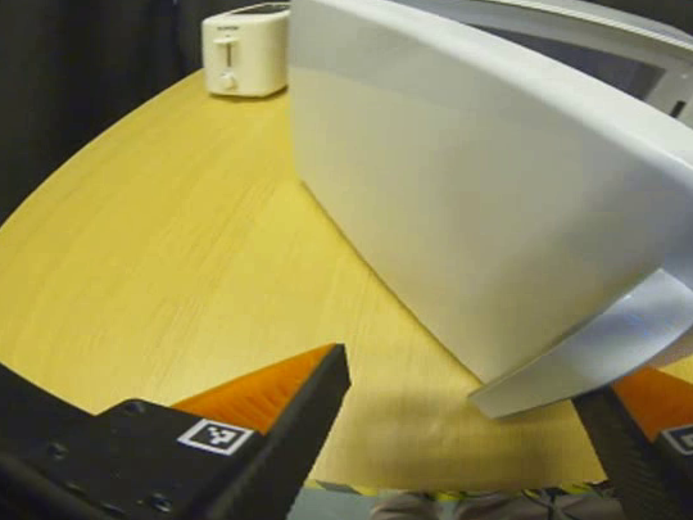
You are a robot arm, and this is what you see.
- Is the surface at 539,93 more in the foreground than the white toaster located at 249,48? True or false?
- True
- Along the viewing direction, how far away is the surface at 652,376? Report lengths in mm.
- Measured from the camera, the surface at 652,376 is 101mm away.
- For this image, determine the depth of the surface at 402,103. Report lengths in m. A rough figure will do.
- From where the picture was taken, the surface at 402,103 is about 0.17m away.
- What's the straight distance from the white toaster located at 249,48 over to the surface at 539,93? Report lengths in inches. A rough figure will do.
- The estimated distance from the surface at 539,93 to the white toaster located at 249,48 is 20in.
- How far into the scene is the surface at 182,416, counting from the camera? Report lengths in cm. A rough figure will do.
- The estimated depth of the surface at 182,416 from the camera is 9cm.
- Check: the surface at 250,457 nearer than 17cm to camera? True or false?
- True
